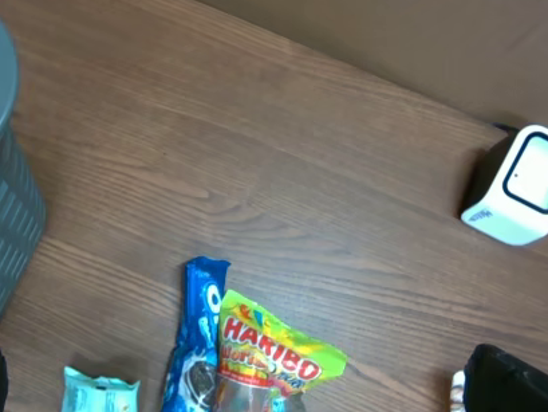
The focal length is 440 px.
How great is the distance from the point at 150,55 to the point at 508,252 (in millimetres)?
533

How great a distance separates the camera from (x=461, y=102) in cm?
63.6

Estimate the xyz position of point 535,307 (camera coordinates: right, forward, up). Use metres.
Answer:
(0.327, 0.578, -0.129)

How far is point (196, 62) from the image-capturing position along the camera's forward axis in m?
0.576

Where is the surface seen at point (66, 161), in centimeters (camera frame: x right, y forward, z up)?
(-24.8, 49.8, 5.3)

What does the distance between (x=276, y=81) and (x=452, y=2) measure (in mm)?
220

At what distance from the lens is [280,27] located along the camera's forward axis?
0.610m

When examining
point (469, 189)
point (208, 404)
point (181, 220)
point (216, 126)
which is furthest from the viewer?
point (469, 189)

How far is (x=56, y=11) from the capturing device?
1.815ft

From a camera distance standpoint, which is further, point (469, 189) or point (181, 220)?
point (469, 189)

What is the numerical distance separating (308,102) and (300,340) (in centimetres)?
31.0

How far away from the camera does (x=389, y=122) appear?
0.612 metres

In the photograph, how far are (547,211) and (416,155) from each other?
0.538 ft

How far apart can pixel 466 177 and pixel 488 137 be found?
7.5cm

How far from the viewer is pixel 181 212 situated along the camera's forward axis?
0.511m

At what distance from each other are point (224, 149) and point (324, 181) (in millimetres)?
134

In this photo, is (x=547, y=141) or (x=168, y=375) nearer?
(x=168, y=375)

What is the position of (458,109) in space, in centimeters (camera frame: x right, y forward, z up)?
(26.0, 64.7, 13.6)

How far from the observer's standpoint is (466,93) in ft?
2.029

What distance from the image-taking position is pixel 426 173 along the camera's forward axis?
1.973 ft

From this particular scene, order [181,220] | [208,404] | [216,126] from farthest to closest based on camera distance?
[216,126] > [181,220] > [208,404]

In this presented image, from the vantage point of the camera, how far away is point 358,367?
0.505 meters

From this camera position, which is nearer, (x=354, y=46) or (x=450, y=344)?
(x=450, y=344)
